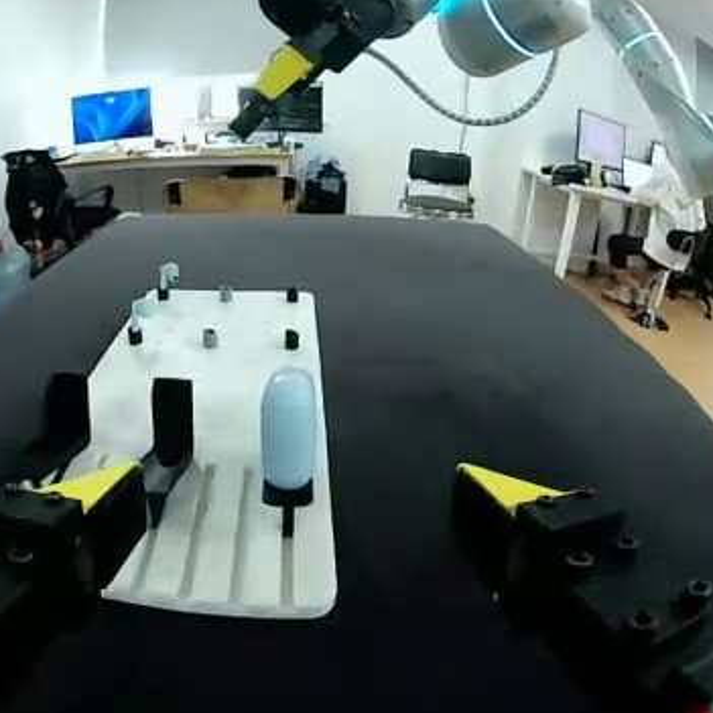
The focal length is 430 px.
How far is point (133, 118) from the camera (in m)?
2.51
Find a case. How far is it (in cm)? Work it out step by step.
Position in the image: (289, 427)
Opposite edges: (261, 437), (315, 437)
Span in the image = 315 − 261 = 54 px
True span ≈ 2.2 cm
Distance from the camera = focal length × true span ÷ span in the image = 430 × 2.2 ÷ 54 = 17.5 cm
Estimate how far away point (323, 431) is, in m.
0.24
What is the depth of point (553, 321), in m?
0.38
